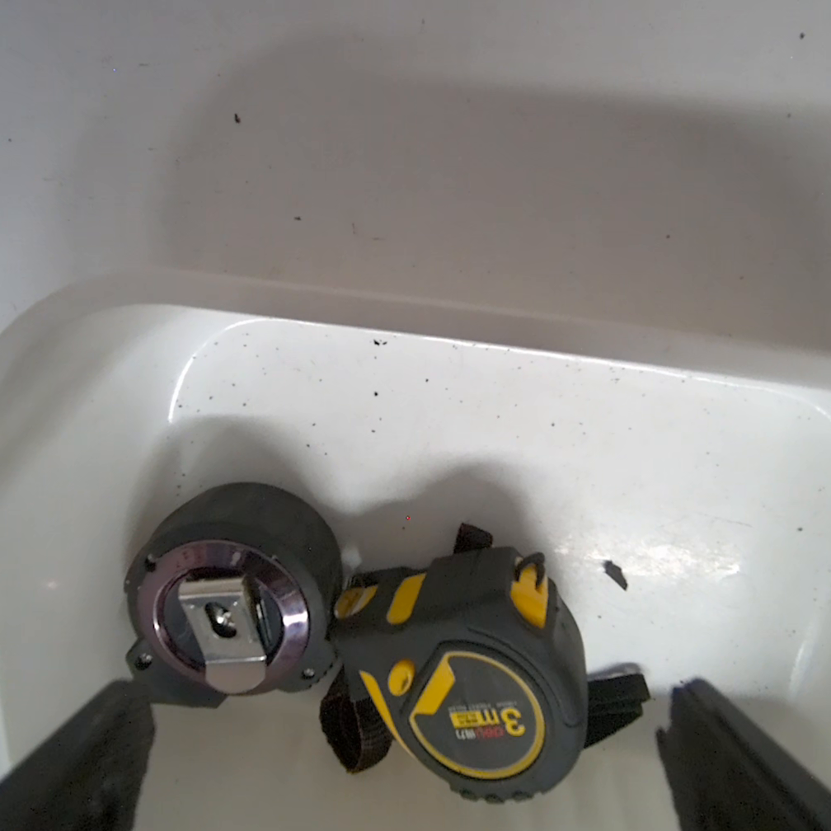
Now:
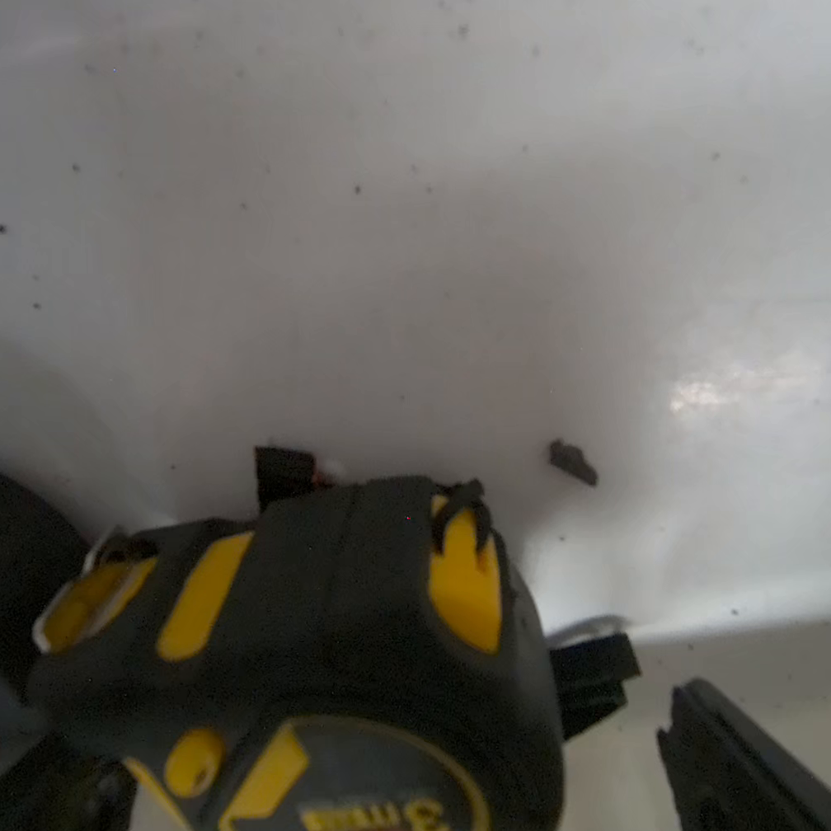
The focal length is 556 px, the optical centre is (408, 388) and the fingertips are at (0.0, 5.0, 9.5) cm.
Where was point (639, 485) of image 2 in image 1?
[646, 595]
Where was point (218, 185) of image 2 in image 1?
[489, 405]
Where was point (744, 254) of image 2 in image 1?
[712, 496]
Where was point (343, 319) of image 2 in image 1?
[525, 476]
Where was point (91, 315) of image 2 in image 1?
[399, 442]
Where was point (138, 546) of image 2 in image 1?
[368, 578]
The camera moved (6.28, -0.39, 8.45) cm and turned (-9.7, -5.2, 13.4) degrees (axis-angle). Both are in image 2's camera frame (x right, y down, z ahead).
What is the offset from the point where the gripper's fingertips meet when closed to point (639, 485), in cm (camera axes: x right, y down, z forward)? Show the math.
Match in image 1: (646, 595)
Lens distortion: small
With the camera's turn undone = (646, 595) rotated by (9.7, 5.2, -13.4) degrees = (729, 435)
Parallax in x = 729 - 639 = 90 px
Pixels from centre = 729 - 408 = 321 px
Depth = (focal length × move right - pixels from centre × move ahead) / parallax = (556 × 6.28 - 321 × 8.45) / 90 = (3491.68 - 2712.45) / 90 = 779.23 / 90 = 8.7 cm
Right of the camera = (x - centre x) × depth / focal length = (639 - 408) × 8.7 / 556 = 3.6 cm
Down from the camera = (y - centre y) × depth / focal length = (485 - 388) × 8.7 / 556 = 1.5 cm
From the fingertips = (right, down, depth) - fingertips = (3.6, 1.5, 8.7) - (0.0, 5.0, 9.5) = (3.6, -3.5, -0.8) cm
Between the fingers? no
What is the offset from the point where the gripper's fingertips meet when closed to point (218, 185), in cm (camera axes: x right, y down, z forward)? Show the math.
Match in image 1: (489, 405)
Lens distortion: small
With the camera's turn undone = (489, 405) rotated by (9.7, 5.2, -13.4) degrees = (533, 285)
Parallax in x = 533 - 218 = 315 px
Pixels from centre = 533 - 408 = 125 px
Depth = (focal length × move right - pixels from centre × move ahead) / parallax = (556 × 6.28 - 125 × 8.45) / 315 = (3491.68 - 1056.25) / 315 = 2435.43 / 315 = 7.7 cm
Right of the camera ≈ -2.6 cm
Down from the camera ≈ -2.6 cm
From the fingertips = (right, down, depth) - fingertips = (-2.6, -2.6, 7.7) - (0.0, 5.0, 9.5) = (-2.6, -7.6, -1.8) cm
Between the fingers? no
